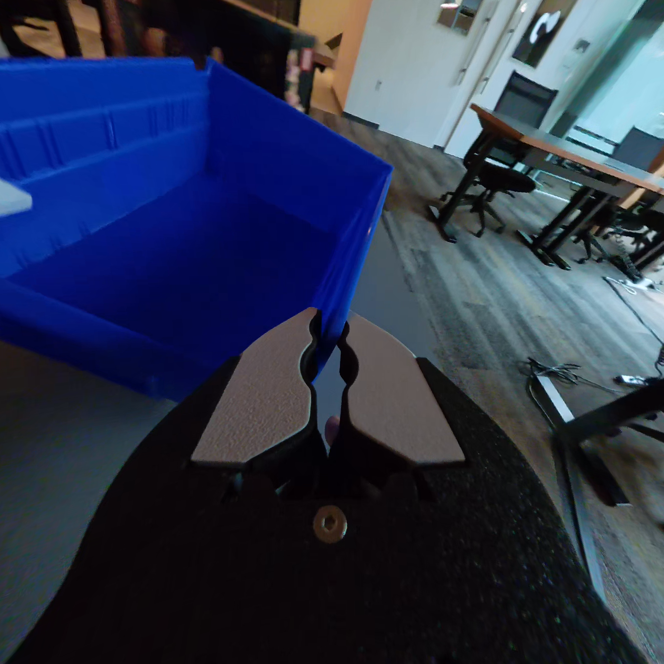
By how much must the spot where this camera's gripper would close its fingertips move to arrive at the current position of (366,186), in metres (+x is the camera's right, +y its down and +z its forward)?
(0.040, -0.153, 0.171)

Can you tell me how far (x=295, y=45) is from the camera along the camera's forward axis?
30.5 centimetres

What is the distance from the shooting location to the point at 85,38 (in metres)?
2.74

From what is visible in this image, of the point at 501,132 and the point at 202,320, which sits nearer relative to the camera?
the point at 202,320

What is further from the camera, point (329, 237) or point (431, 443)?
point (329, 237)

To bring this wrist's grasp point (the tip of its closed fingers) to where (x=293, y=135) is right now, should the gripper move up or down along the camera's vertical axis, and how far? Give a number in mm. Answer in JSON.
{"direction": "up", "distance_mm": 198}

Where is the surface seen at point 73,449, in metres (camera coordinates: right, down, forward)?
(-0.156, 0.070, 0.168)

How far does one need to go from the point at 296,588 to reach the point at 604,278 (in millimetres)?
3725

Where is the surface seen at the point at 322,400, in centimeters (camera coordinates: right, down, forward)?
(-0.8, 5.8, 23.6)

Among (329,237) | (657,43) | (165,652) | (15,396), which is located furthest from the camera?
(657,43)

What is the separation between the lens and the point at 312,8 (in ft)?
12.28

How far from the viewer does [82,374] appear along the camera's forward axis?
19.6cm

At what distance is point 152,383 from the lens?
13.3 cm

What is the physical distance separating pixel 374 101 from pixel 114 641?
5.01m

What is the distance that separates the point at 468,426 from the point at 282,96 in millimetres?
412

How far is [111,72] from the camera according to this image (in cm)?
18.9

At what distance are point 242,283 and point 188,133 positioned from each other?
17.3 cm

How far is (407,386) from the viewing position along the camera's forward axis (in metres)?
0.08

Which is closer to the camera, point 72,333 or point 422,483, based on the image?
point 422,483

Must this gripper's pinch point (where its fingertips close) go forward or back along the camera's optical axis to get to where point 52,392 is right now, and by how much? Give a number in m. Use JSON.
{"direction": "forward", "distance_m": 0.040}

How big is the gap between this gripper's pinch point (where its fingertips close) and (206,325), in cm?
11.7

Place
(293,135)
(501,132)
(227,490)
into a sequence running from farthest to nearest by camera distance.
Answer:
1. (501,132)
2. (293,135)
3. (227,490)

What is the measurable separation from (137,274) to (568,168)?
2.59m

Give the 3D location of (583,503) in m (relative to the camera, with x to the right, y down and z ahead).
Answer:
(0.915, 0.624, 1.012)

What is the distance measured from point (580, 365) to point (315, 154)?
1.98 meters

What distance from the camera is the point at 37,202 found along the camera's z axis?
17.5 centimetres

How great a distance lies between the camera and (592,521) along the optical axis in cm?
98.6
